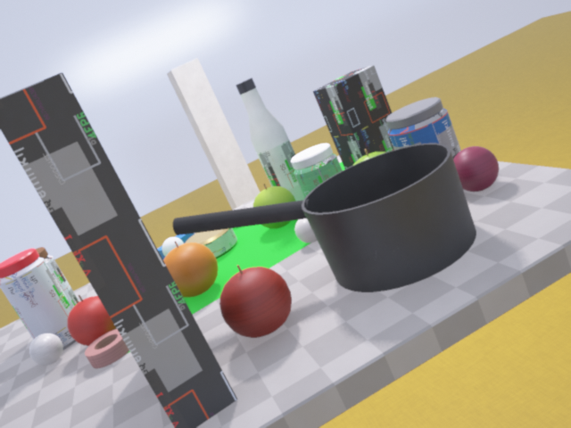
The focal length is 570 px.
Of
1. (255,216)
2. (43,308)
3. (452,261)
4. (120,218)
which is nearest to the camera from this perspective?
(120,218)

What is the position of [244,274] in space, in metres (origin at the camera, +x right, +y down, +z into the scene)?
(-0.043, 0.062, 0.582)

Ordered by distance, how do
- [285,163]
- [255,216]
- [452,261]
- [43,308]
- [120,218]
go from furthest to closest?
[285,163], [43,308], [255,216], [452,261], [120,218]

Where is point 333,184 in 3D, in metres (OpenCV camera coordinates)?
(0.058, -0.036, 0.690)

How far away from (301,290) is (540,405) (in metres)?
0.835

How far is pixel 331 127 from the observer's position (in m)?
0.938

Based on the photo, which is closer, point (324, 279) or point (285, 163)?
point (324, 279)

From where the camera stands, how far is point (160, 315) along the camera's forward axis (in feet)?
1.536

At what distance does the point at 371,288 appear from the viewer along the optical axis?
582 millimetres

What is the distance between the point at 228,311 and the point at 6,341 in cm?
59.8

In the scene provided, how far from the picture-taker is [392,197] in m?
0.536

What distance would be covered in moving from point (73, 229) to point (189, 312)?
11.7 centimetres

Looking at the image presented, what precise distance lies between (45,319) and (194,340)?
410 mm

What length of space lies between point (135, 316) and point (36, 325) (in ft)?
1.359

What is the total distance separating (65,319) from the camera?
2.667 feet

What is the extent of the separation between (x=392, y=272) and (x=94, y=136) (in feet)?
1.008

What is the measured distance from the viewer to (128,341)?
46.0cm

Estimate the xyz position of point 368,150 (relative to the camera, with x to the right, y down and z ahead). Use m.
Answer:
(0.135, -0.103, 0.914)

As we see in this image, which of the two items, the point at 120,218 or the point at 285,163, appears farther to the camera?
the point at 285,163

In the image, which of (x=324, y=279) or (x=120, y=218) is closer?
(x=120, y=218)

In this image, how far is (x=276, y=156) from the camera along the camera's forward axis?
0.939 meters

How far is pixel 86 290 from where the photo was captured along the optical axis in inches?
42.07

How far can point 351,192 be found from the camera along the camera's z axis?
2.299ft
